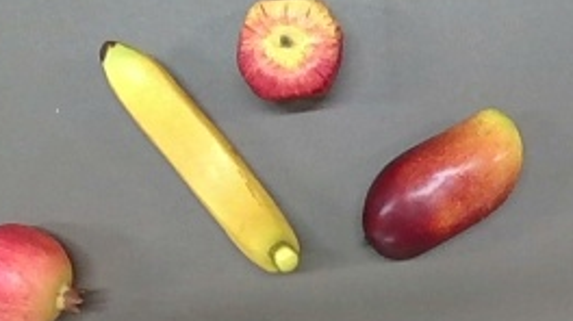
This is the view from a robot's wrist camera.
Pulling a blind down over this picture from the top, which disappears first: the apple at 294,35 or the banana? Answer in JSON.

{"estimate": "the apple"}

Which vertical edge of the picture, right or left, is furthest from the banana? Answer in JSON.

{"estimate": "right"}

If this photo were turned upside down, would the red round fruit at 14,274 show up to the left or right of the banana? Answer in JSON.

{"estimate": "right"}

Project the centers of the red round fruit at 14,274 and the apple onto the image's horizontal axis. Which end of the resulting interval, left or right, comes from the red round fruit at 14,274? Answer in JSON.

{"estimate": "left"}

